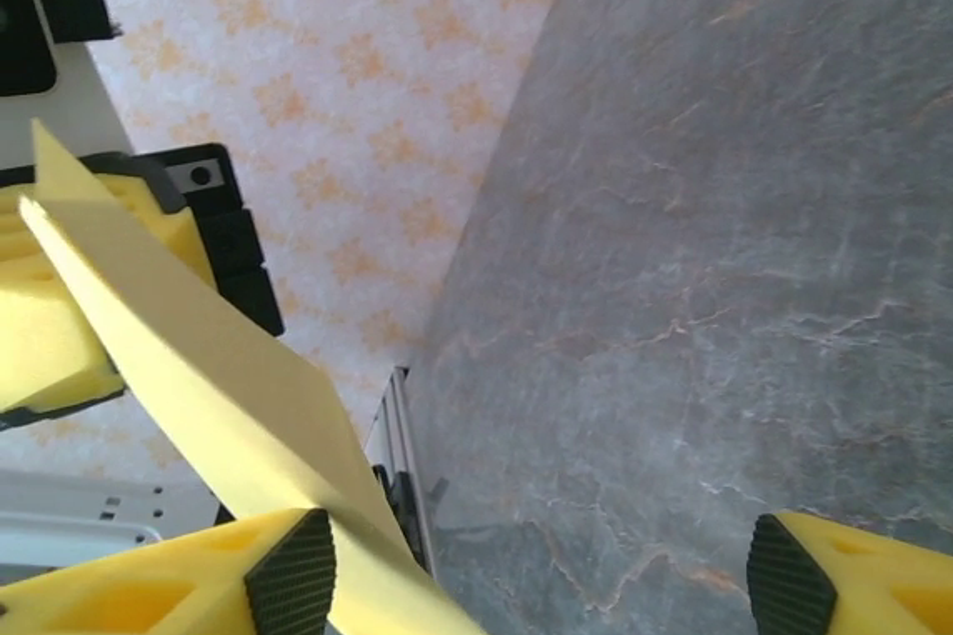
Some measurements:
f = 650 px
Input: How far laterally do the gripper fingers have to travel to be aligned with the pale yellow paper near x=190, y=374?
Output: 51 mm left.
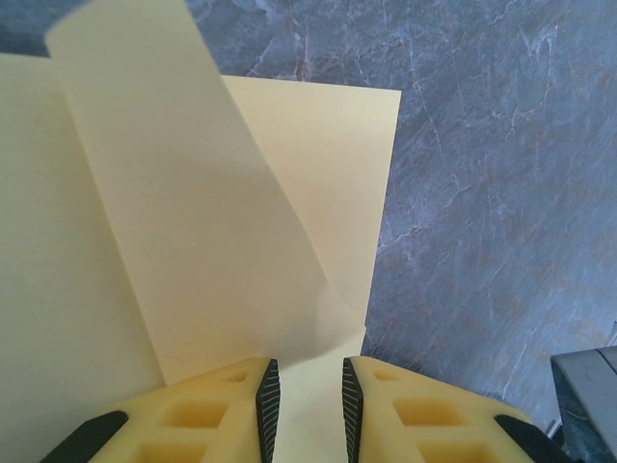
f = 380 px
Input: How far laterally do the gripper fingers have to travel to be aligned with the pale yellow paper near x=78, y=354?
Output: 39 mm left.
